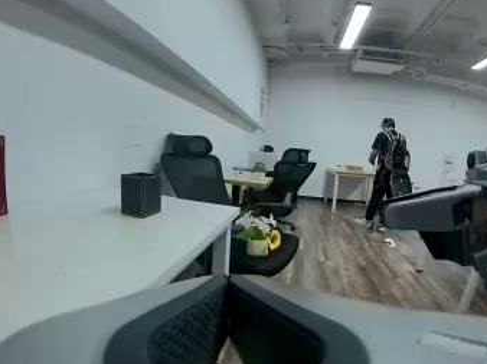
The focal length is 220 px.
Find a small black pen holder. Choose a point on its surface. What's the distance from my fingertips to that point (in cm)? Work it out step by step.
Where the fingertips would meet: at (242, 270), depth ≈ 11.0 cm
Small black pen holder: at (139, 187), depth ≈ 57.6 cm
Ahead = object depth - fingertip depth = 57.6 - 11.0 = 46.6 cm
Right of the fingertips ≈ -25.4 cm
Down from the fingertips ≈ -0.7 cm
Total distance = √(ahead² + right² + down²) = √(46.6² + (-25.4)² + (-0.7)²) = 53.1 cm
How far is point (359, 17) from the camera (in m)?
2.259
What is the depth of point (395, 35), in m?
3.064
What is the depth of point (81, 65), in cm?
71.1
